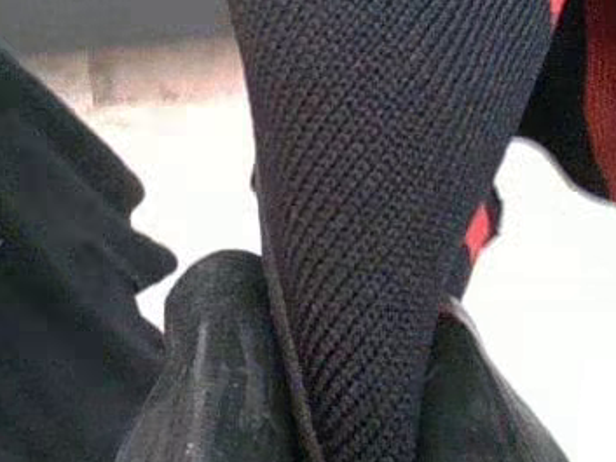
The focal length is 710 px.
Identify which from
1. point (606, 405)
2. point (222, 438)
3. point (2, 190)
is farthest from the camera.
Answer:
point (606, 405)

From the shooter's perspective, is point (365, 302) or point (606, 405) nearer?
point (365, 302)

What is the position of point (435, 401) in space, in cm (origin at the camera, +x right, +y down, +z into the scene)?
(1.1, 1.5, 6.5)

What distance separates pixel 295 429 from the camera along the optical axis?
0.209 ft

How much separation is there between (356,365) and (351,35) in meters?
0.028

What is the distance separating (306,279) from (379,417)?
1.4 centimetres

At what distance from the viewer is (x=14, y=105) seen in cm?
37.4

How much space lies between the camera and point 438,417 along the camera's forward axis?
64mm

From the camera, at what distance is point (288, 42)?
6.1cm

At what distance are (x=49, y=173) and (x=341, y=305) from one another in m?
0.372

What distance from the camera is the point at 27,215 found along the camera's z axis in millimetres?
382

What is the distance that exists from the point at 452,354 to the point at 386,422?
0.034 feet

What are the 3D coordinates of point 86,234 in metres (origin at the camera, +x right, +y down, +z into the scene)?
(-0.136, 0.002, 0.423)

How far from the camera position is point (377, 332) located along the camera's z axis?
0.062 meters

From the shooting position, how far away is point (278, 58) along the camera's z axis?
62 millimetres

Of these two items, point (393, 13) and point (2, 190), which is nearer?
point (393, 13)

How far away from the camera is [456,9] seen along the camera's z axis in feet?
0.206

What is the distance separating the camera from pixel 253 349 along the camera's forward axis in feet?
0.216

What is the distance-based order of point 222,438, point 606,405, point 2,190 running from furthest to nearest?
point 606,405 > point 2,190 > point 222,438

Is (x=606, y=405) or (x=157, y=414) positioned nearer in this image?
(x=157, y=414)

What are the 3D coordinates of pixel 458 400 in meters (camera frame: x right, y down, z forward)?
(0.013, 0.015, 0.065)

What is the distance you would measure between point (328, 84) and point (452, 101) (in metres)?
0.011
